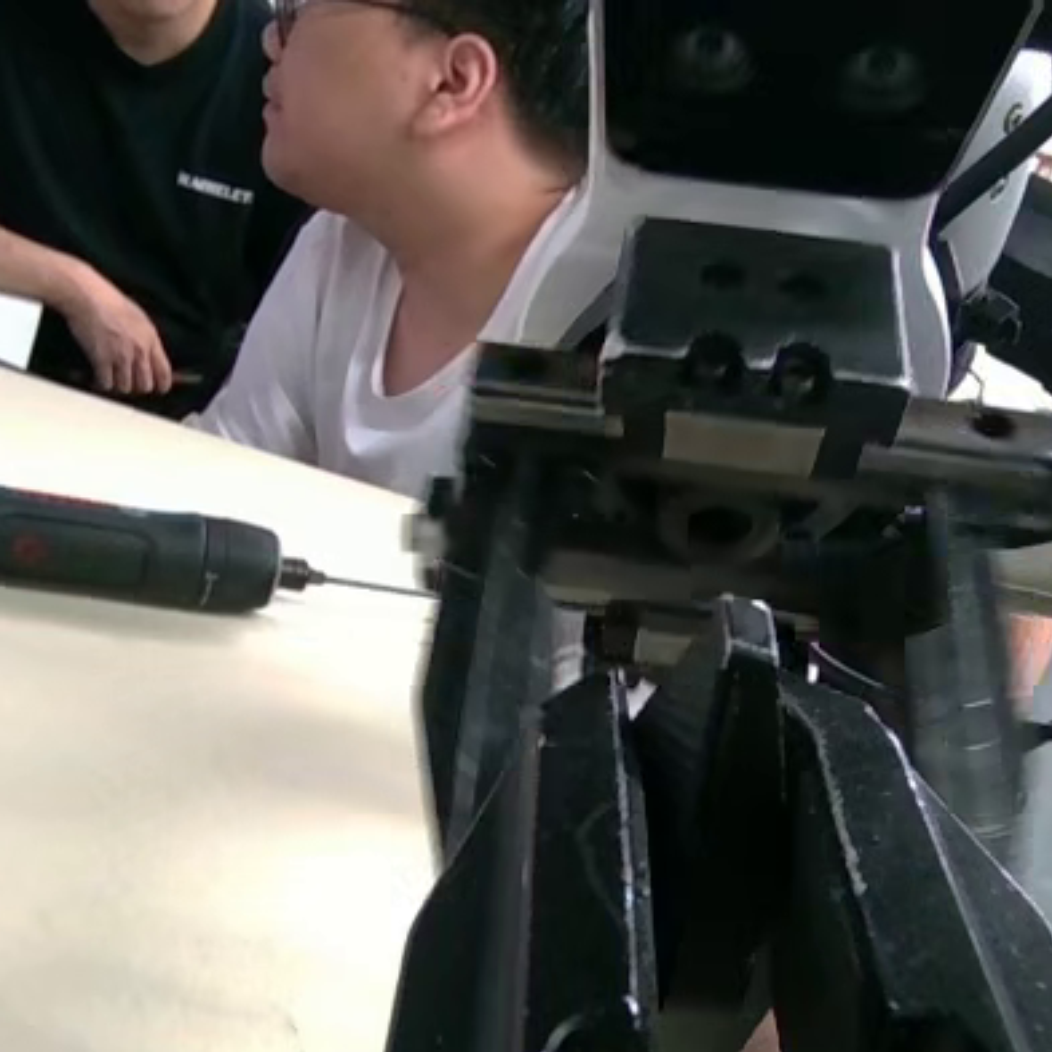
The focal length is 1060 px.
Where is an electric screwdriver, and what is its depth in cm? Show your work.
Position in the image: (17, 536)
Edges: (107, 596), (120, 506)
Size in the image = sqrt((120 - 107)^2 + (596 - 506)^2) = 91 px
True size: about 3.9 cm
Depth = focal length * true size / size in the image = 1060 * 3.9 / 91 = 45.4 cm
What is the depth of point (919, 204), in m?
0.126
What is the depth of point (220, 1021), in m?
0.290
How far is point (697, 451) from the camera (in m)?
0.120
